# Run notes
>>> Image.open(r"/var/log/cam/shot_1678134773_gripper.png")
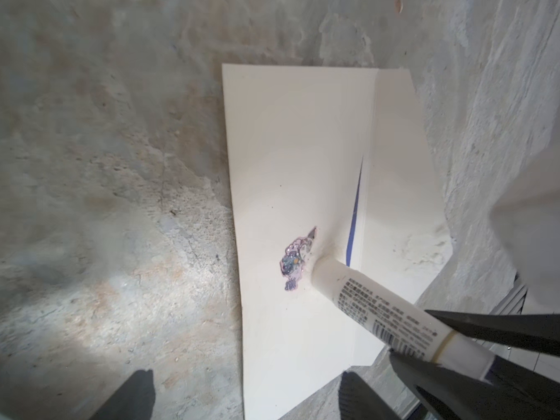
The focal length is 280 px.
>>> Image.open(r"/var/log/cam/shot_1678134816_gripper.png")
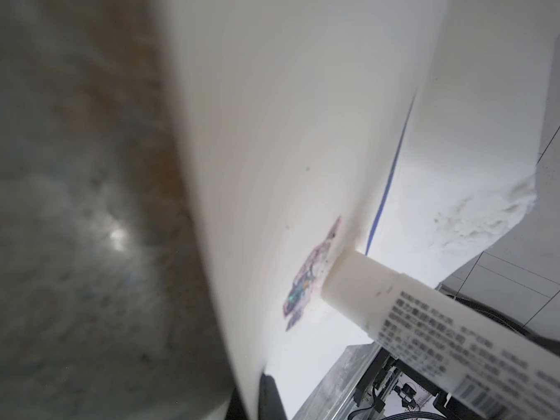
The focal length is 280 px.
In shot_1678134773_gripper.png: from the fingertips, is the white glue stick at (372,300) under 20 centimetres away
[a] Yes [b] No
[a]
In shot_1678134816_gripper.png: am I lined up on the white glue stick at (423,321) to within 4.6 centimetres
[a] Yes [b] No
[b]
